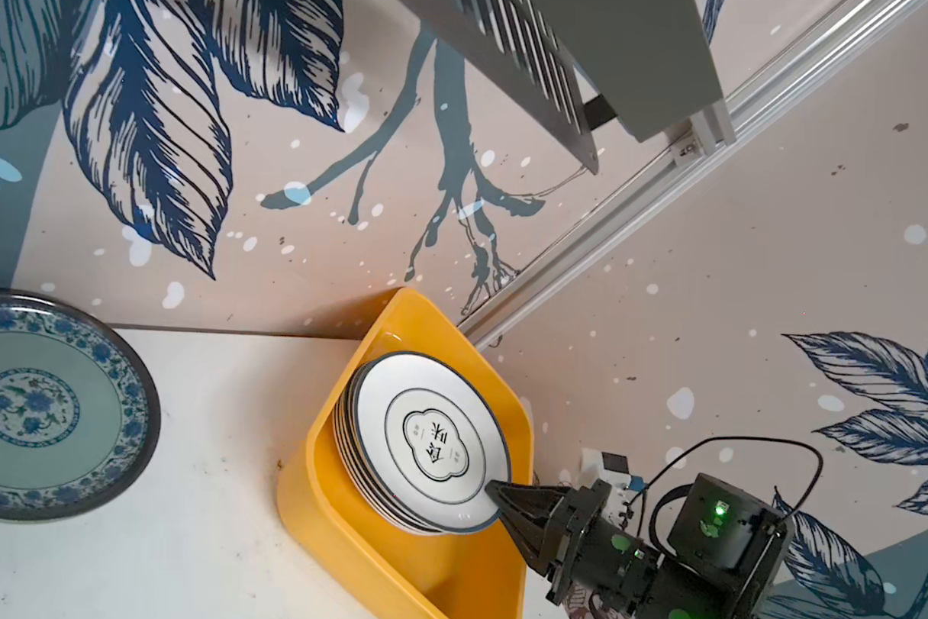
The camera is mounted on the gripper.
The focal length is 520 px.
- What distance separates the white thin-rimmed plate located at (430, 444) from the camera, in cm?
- Somewhere near 53.2 centimeters.
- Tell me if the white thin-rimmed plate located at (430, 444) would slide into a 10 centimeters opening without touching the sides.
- no
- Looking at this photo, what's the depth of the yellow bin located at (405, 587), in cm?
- Looks like 38.1 centimeters.
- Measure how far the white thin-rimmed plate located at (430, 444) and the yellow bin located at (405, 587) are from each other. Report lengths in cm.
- The distance is about 17.3 centimeters.
